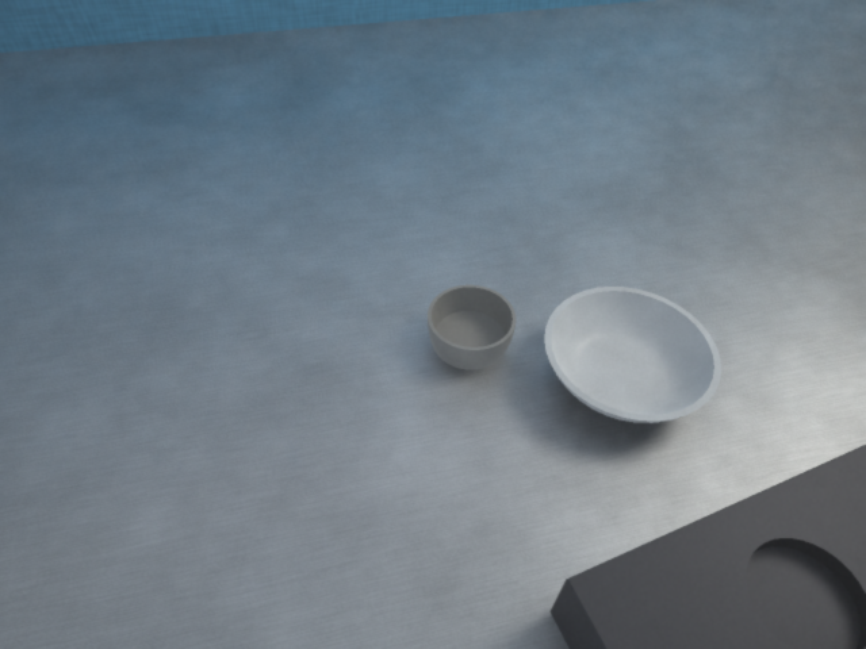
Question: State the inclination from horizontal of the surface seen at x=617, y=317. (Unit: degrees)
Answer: Roughly 47°.

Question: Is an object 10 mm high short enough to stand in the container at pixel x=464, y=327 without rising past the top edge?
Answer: Yes.

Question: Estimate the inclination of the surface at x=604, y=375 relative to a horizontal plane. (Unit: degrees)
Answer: Roughly 0°.

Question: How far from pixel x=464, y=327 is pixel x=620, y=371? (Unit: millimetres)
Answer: Roughly 77 mm.

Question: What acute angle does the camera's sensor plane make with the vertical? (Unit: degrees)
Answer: Roughly 48°.

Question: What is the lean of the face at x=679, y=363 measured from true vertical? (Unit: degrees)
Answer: Roughly 47°.

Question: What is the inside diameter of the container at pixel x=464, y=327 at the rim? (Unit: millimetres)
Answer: Roughly 38 mm.

